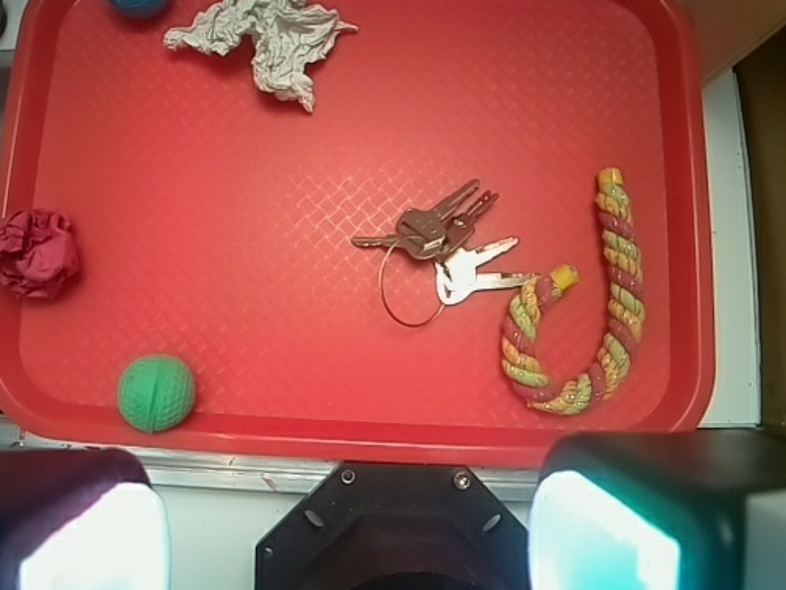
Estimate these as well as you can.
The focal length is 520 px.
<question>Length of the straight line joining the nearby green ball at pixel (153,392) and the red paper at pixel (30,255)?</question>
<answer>About 10.1 cm</answer>
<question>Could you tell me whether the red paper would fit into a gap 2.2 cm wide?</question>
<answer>Nope</answer>
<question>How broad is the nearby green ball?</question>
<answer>About 4.0 cm</answer>
